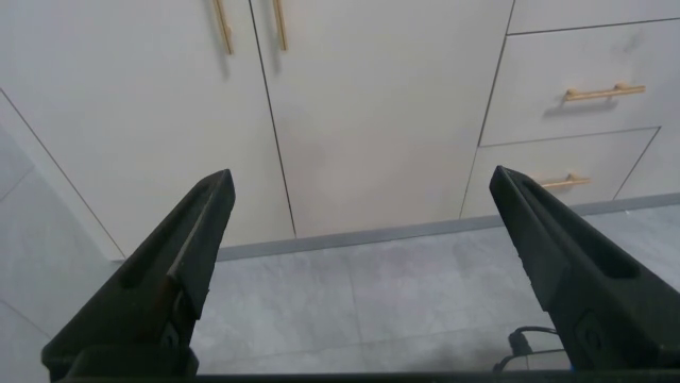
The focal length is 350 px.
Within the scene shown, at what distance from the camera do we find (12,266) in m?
0.561

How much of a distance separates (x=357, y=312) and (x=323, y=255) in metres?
0.190

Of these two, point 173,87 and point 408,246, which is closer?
point 173,87

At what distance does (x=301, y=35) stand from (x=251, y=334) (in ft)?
2.220

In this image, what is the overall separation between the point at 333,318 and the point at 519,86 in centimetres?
65.2

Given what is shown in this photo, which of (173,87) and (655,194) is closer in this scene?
(173,87)

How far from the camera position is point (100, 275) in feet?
2.562

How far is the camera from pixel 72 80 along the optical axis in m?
0.527

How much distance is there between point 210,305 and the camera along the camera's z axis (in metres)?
0.887

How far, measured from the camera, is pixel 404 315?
845mm

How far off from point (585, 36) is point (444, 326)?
0.654 meters

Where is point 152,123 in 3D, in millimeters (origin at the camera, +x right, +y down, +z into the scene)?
(-322, -121, 594)

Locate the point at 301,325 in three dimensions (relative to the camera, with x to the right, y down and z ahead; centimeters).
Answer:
(-9.1, 32.1, 84.4)

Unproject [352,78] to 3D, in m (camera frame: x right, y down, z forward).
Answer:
(0.024, -0.196, 0.586)

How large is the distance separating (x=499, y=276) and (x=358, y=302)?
37.7cm

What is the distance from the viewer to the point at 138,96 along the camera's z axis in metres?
0.557

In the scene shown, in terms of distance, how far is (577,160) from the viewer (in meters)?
0.800

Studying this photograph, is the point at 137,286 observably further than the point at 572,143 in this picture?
No

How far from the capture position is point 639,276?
0.075 metres

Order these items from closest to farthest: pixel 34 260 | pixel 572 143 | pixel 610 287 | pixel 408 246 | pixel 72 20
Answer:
pixel 610 287
pixel 72 20
pixel 34 260
pixel 572 143
pixel 408 246

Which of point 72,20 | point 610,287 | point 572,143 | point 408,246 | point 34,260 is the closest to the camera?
point 610,287

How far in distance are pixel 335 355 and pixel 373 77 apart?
608mm

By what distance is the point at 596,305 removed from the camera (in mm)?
75
